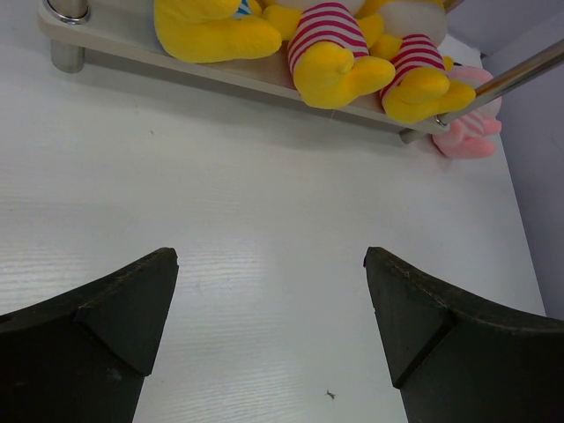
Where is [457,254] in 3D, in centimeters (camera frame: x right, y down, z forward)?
(27.6, 6.0, 54.6)

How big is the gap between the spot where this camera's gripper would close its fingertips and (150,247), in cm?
19.2

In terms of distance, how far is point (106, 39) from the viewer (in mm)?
265

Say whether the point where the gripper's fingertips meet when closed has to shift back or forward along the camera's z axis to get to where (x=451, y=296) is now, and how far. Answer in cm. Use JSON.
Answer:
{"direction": "back", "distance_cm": 6.1}

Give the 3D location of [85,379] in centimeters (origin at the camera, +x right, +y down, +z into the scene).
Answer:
(-4.8, 3.9, 8.2)

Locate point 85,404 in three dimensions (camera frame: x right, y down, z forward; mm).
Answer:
(-48, 45, 83)

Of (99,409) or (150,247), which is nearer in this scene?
(99,409)

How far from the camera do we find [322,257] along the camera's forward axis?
40.2 centimetres

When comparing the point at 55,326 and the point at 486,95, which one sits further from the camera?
the point at 486,95

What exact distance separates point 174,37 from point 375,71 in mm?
176

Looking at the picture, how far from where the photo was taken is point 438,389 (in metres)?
0.082

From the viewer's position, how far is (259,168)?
38.8 cm

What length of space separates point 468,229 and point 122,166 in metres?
0.538

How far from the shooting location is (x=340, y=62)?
286 mm

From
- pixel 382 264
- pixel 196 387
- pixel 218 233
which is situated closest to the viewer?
pixel 382 264

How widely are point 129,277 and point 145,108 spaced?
27.5 centimetres

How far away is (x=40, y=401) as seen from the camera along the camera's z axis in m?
0.069

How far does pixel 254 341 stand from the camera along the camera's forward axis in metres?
0.333

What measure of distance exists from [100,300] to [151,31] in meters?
0.272

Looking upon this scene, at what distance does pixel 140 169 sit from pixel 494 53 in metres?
0.869

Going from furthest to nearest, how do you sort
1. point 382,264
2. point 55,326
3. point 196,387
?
point 196,387, point 382,264, point 55,326

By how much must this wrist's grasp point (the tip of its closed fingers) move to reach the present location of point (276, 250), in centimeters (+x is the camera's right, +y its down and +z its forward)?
(-0.3, 2.1, 22.3)

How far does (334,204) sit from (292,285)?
12.3 cm

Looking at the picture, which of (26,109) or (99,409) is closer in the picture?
(99,409)

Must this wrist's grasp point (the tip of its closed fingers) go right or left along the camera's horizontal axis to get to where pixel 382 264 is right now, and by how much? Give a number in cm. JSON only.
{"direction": "right", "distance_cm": 4.2}

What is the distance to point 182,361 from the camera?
0.965ft

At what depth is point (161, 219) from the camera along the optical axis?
1.038 ft
